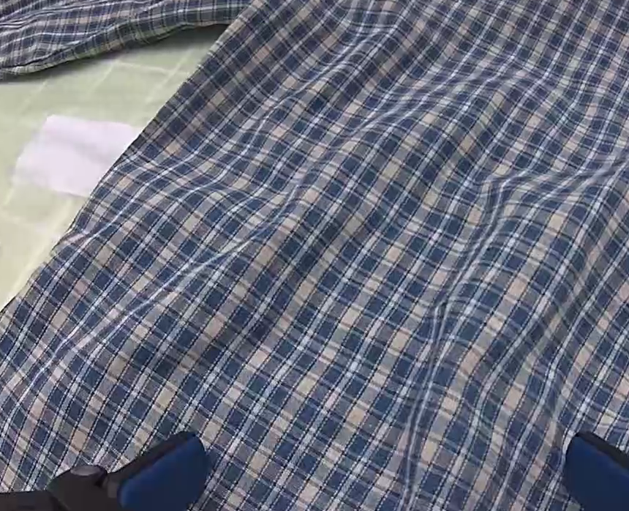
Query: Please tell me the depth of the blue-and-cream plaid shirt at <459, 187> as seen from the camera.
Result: About 184 millimeters.
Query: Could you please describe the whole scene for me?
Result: A blue, white and beige plaid garment, which looks like a shirt, is spread out with soft wrinkles over a pale green surface. A plain white patch lies on that surface at the left, and a sleeve-like part of the garment reaches across the top left. Two blue-tipped gripper fingers with dark mounts show at the bottom edge.
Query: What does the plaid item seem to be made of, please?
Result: Woven fabric, possibly cotton
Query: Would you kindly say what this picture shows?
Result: The picture shows a wrinkled plaid garment lying on a light green surface, with the blue-tipped fingers of a gripper at the bottom.
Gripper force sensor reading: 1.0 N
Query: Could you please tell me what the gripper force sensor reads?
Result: The gripper force sensor reads 1.0 N.
